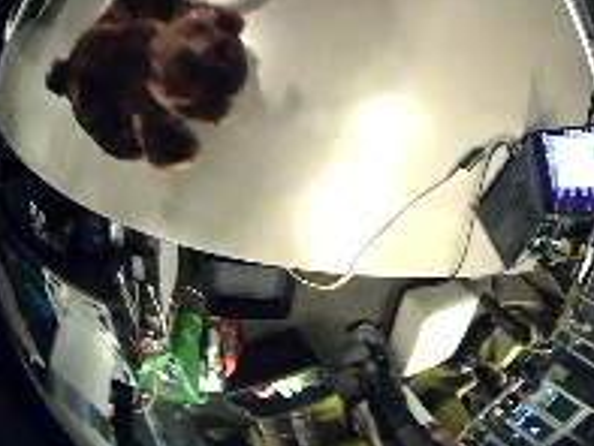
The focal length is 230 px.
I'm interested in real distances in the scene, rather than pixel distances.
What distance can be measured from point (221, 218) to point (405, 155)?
0.264 m

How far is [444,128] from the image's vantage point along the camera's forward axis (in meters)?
0.280

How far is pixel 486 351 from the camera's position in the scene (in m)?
2.086

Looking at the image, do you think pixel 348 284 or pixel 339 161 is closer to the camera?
pixel 339 161

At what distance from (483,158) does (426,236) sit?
19.5 centimetres

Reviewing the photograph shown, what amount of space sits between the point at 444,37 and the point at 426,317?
1.302m

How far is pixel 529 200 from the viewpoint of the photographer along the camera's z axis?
1.235 ft

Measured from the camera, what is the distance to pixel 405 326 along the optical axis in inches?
50.39

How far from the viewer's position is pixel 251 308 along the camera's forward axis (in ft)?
3.627

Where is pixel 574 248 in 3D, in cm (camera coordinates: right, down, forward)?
(348.7, 62.3, 149.5)

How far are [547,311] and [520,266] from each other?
2.487 ft

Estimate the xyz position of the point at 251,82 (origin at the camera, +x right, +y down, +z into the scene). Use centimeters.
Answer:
(-6.0, -14.8, 23.0)

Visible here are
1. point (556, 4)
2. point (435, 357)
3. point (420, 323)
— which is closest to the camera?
point (556, 4)

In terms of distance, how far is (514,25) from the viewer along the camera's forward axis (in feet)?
0.625

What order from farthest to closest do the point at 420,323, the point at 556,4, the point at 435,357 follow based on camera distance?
the point at 435,357
the point at 420,323
the point at 556,4

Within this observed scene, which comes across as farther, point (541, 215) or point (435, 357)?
point (435, 357)

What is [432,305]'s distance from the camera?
1146mm

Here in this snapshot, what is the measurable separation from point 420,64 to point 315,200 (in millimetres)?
246

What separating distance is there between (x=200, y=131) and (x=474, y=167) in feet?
1.453

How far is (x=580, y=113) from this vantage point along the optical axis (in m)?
0.306

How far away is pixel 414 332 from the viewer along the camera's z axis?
118.8cm

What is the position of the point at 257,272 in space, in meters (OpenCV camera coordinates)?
(-0.187, 0.229, 1.105)

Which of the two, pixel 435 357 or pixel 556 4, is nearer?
pixel 556 4
